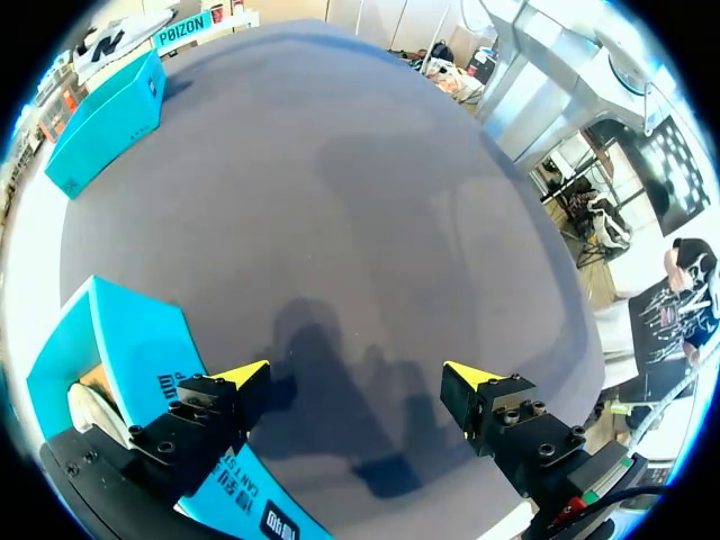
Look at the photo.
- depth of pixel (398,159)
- 33.0 centimeters
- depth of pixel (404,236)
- 29.3 centimeters
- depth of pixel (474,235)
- 31.4 centimeters
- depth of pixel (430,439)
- 22.7 centimeters
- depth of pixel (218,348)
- 22.0 centimeters
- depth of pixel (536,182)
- 146.7 centimeters
